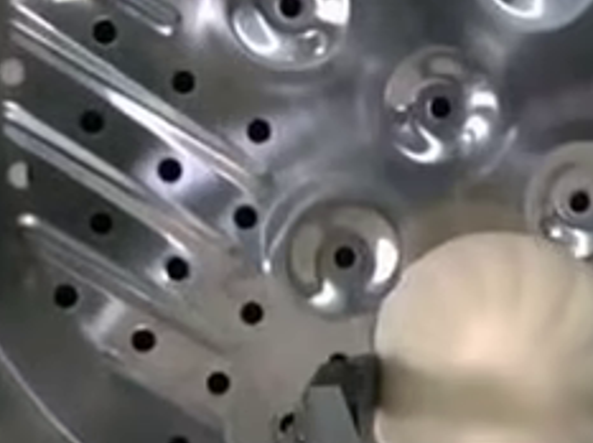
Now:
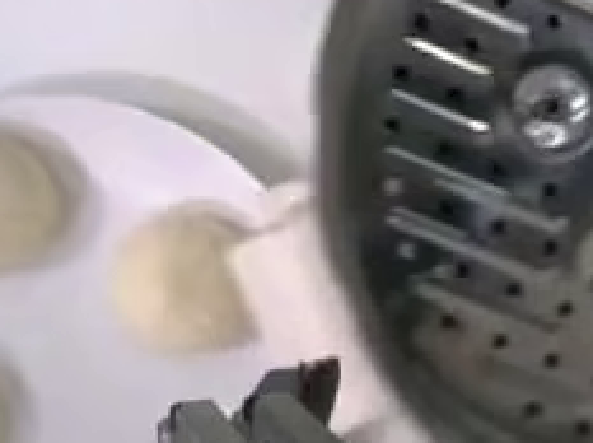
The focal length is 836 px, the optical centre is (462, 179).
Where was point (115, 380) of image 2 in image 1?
out of view
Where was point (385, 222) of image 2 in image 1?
out of view
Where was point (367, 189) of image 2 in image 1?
out of view
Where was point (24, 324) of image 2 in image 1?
out of view
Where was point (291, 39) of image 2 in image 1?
out of view
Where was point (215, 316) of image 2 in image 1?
out of view
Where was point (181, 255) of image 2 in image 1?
out of view
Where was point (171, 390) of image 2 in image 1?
out of view
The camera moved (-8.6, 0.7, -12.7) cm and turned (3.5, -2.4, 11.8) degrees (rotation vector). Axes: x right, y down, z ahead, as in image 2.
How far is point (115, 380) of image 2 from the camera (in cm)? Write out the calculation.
Match in image 1: out of view, so can't triangulate
Depth by eye: about 47.6 cm
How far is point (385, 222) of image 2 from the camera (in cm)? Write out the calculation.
Match in image 1: out of view, so can't triangulate
Depth by eye: about 35.9 cm
